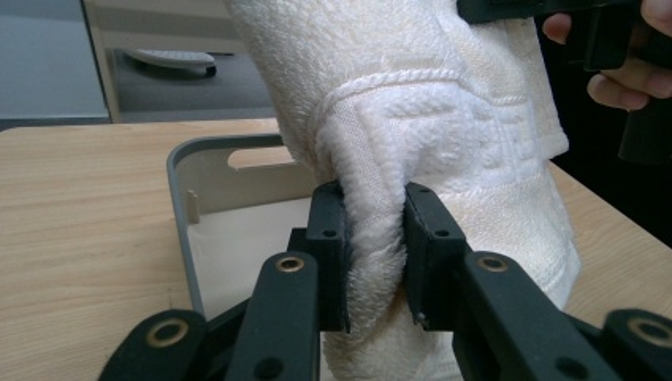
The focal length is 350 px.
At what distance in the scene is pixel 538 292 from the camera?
2.42 inches

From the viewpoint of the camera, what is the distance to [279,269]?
0.222 ft

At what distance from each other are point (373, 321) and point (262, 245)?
261mm

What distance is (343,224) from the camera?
8.3 centimetres

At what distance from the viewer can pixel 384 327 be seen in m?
0.093

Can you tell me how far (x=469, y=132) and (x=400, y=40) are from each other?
0.133 ft

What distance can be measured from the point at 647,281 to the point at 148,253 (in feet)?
1.890

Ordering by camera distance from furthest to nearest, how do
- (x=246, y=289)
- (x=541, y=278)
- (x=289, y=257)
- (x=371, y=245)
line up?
(x=246, y=289) → (x=541, y=278) → (x=371, y=245) → (x=289, y=257)

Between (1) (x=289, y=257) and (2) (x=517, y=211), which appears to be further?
(2) (x=517, y=211)

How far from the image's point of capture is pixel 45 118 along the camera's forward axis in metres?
1.198

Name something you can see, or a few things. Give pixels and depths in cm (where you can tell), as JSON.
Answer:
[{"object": "bin", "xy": [187, 191]}, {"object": "towel", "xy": [411, 102], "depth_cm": 10.3}]

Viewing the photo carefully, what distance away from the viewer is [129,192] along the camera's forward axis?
1.172 ft

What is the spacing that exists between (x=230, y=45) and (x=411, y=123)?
1.445 meters

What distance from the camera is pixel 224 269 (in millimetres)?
309

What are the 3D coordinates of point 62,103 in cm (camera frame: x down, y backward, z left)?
(-30.4, -119.5, 96.0)

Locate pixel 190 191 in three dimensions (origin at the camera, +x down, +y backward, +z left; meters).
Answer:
(0.000, -0.316, 0.134)

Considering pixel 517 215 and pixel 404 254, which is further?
pixel 517 215

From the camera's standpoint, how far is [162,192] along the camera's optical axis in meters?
0.367
